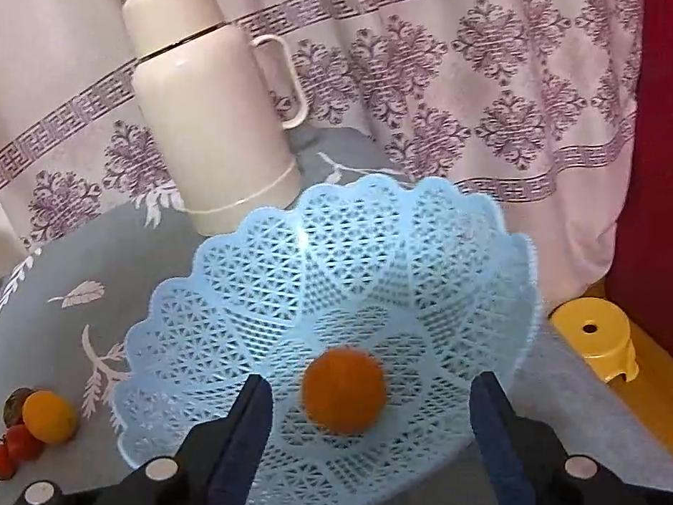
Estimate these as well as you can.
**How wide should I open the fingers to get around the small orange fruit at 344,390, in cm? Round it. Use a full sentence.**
The estimated width of the small orange fruit at 344,390 is 4 cm.

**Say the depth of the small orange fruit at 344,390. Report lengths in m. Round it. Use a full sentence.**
The z-distance from the camera to the small orange fruit at 344,390 is 0.19 m.

